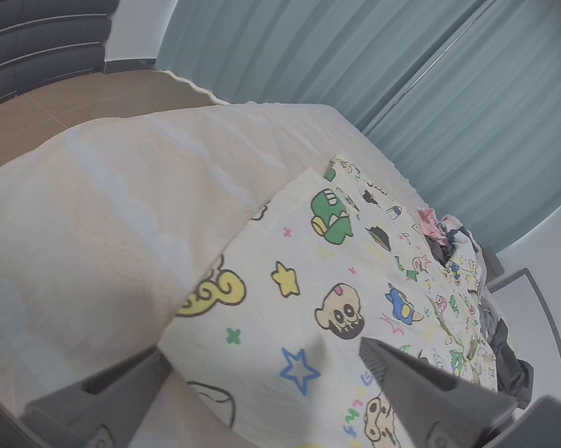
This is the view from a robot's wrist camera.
Which is further into the scene, the surface at (186, 227) or the surface at (387, 100)?
Answer:
The surface at (387, 100)
Order the surface at (302, 150) and the surface at (167, 265) by distance to the camera: which is closest?
Answer:
The surface at (167, 265)
Tell me the distance from the viewpoint to the surface at (198, 77).
Answer:
About 125.8 cm
How far do you reckon the surface at (302, 150) is from the surface at (198, 77)?
Answer:
About 153.0 cm
how far is it the surface at (159, 130) to the surface at (167, 265)
Answer:
About 12.9 cm
